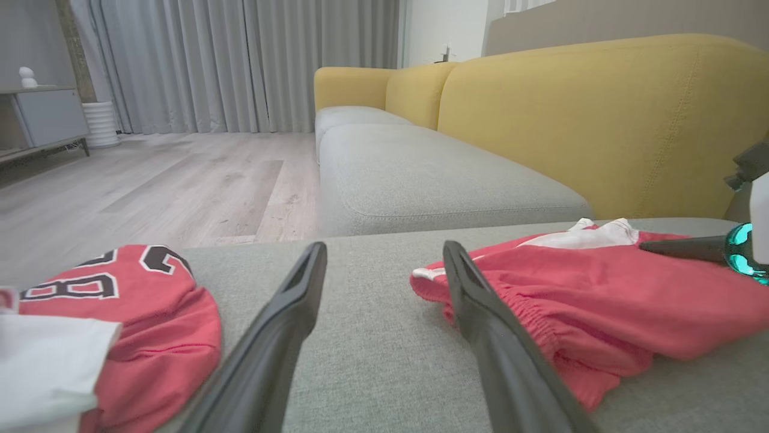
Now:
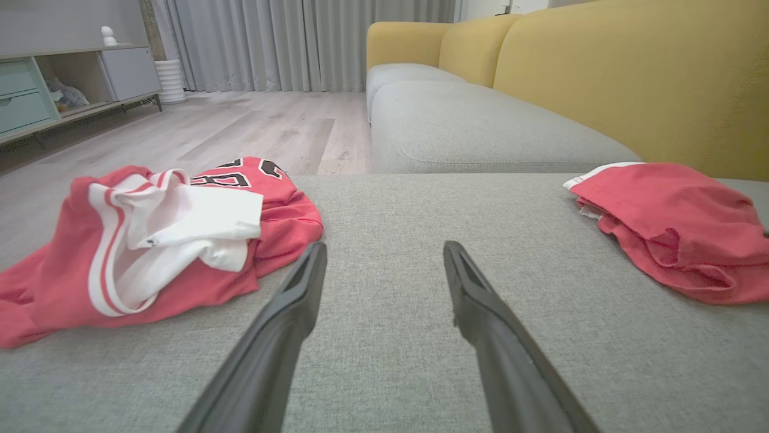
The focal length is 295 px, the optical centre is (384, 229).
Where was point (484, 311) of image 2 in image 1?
on the gripper
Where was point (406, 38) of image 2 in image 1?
[352, 82]
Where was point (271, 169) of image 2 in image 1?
[160, 261]
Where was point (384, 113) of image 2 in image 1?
[329, 159]
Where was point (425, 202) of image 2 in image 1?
[365, 288]
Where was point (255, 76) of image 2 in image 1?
[198, 118]
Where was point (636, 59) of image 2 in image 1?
[568, 104]
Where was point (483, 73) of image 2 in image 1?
[427, 115]
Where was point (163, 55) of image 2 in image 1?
[94, 97]
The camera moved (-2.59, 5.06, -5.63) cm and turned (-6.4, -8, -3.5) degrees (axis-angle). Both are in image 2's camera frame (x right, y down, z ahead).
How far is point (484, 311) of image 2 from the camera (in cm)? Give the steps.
Match in image 1: it moves with the camera, so can't triangulate
Depth ≈ 7.5 cm
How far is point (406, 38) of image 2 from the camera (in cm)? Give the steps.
Match in image 1: (352, 82)
Lens distortion: small
With the camera's turn undone = (352, 82) rotated by (6.4, 8, 3.5) degrees = (403, 38)
Shift in x = 403 - 406 = -3 px, too small to triangulate
Depth ≈ 243.9 cm
